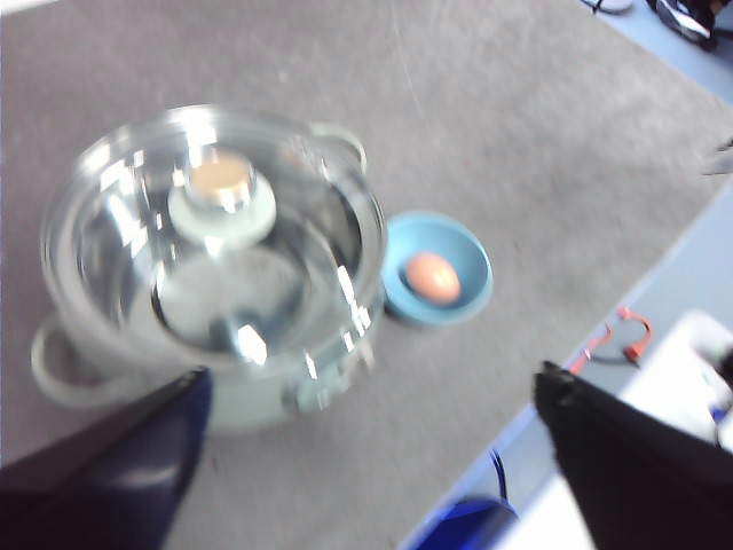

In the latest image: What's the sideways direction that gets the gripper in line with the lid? left
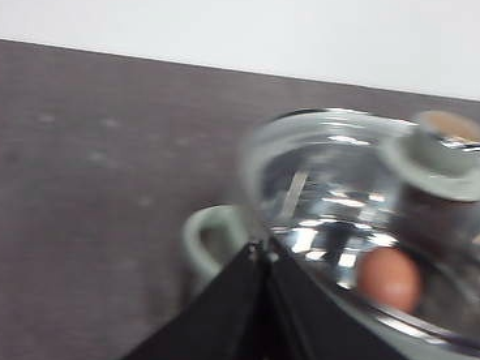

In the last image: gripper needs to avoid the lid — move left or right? left
